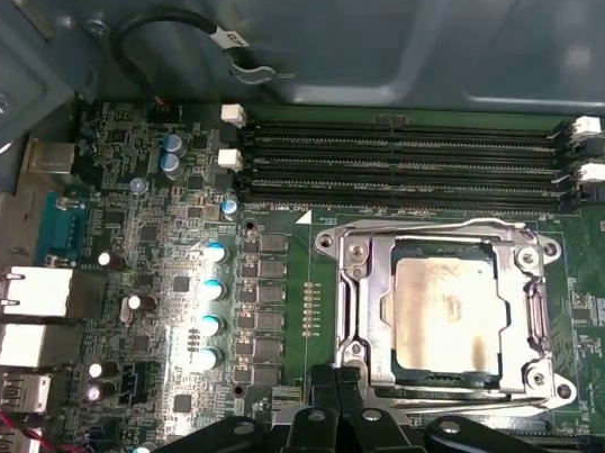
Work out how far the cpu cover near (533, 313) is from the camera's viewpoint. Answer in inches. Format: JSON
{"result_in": 6.9}

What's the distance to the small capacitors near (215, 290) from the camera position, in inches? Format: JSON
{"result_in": 6.9}

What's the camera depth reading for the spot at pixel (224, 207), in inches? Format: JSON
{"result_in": 7.2}

